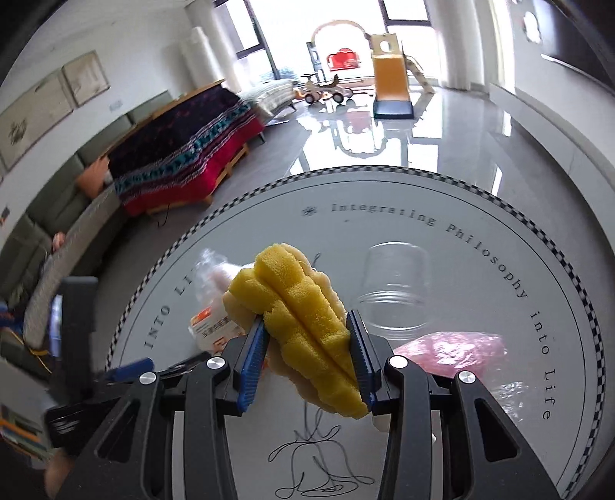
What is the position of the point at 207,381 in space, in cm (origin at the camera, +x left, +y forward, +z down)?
(3.3, 6.6, 4.0)

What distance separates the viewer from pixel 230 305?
12.2 centimetres

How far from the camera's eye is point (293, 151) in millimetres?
1572

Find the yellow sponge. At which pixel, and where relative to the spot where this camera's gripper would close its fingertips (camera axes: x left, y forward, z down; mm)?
(304, 327), offset (3, -16, -3)

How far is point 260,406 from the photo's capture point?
0.675 feet

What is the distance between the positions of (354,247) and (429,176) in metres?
0.209

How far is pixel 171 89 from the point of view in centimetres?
225.4

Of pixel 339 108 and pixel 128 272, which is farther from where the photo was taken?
pixel 339 108

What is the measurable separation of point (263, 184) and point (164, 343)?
1.201 meters

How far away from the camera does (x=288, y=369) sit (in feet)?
0.389

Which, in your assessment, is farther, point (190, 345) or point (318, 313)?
point (190, 345)

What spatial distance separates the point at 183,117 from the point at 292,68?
272.1cm

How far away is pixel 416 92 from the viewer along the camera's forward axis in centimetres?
213.0

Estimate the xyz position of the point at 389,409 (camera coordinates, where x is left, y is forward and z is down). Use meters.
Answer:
(-0.027, 0.064, 0.050)

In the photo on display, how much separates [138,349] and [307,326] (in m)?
0.343

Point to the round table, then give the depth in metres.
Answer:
(481, 231), 0.264 metres

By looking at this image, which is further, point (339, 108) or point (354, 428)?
point (339, 108)

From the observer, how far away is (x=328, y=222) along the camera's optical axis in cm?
35.1

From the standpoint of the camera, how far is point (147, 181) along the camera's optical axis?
1215mm
